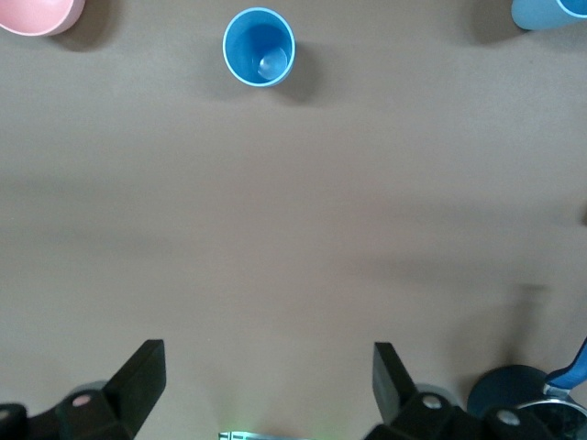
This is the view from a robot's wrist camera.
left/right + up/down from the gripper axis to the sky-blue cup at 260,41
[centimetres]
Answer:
The gripper should go 3.2 cm left and 25.7 cm up.
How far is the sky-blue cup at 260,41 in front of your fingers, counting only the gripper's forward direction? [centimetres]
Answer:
Something like 32.6 cm.
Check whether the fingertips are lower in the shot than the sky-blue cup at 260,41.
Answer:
Yes.
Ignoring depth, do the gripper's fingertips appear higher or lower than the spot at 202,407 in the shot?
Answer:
In the shot, the gripper's fingertips appear higher than the spot at 202,407.
